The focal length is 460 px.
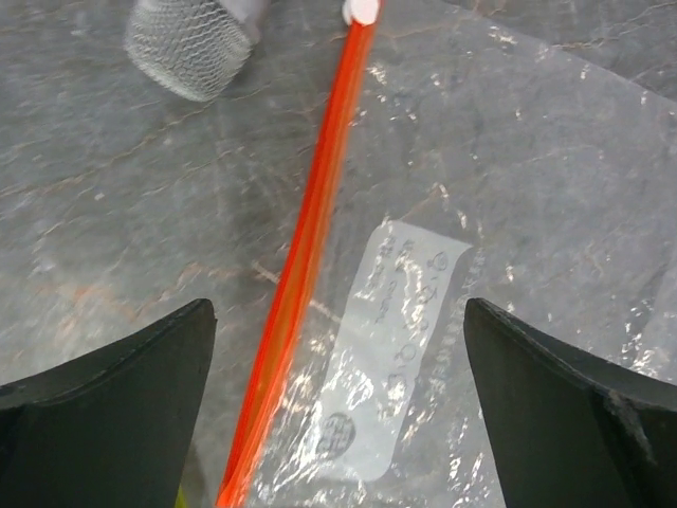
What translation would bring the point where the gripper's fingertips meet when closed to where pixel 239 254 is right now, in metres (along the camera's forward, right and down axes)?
(0.073, -0.048, -0.017)

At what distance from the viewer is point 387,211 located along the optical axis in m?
0.237

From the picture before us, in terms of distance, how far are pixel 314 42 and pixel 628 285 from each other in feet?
0.759

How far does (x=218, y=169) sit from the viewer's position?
0.216 meters

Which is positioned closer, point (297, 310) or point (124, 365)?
point (124, 365)

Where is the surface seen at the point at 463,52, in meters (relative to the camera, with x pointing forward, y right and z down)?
(0.236, 0.065, -0.105)

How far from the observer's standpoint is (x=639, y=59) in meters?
0.260

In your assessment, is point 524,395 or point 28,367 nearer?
point 524,395

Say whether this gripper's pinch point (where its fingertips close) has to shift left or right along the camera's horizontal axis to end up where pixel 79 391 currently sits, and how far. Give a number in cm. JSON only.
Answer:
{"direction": "left", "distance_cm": 4.3}

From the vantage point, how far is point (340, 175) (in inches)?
9.01

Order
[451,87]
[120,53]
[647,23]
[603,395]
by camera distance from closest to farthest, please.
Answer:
[603,395], [120,53], [451,87], [647,23]

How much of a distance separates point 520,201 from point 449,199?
0.143 ft

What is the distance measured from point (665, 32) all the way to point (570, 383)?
280 mm

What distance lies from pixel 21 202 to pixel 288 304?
0.126m

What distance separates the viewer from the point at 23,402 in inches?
2.64

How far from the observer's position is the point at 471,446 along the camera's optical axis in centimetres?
26.3

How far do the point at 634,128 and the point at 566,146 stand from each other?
0.047 metres

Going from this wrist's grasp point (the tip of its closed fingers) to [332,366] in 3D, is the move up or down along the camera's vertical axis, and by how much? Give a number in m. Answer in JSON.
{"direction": "down", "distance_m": 0.042}

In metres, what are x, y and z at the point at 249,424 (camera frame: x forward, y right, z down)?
(0.225, -0.044, 0.084)

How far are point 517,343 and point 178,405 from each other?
8.6cm

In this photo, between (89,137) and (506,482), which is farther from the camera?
(89,137)

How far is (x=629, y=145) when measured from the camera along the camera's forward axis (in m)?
0.265

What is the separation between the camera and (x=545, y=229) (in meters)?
0.259

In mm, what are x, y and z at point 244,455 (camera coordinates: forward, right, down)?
(222, -45, 98)

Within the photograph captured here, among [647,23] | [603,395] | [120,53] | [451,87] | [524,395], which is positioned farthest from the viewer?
[647,23]

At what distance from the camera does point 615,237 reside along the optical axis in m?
0.270

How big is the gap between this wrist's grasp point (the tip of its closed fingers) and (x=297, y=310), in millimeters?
84
